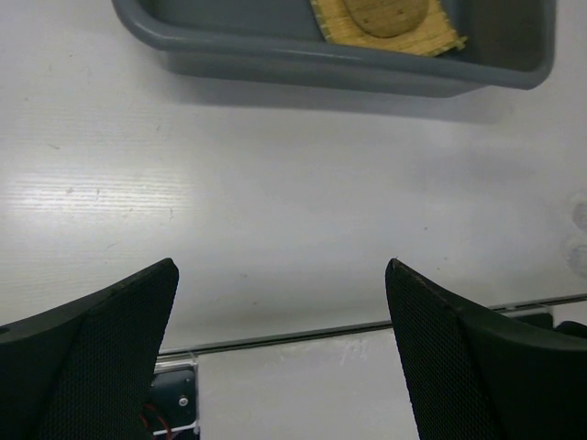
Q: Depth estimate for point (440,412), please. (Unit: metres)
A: 0.092
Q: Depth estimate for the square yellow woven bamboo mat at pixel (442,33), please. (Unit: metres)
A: 0.541
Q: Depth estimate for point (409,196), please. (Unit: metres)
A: 0.547
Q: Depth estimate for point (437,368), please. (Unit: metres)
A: 0.094
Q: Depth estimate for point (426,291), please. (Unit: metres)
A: 0.105
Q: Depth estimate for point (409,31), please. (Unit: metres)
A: 0.528
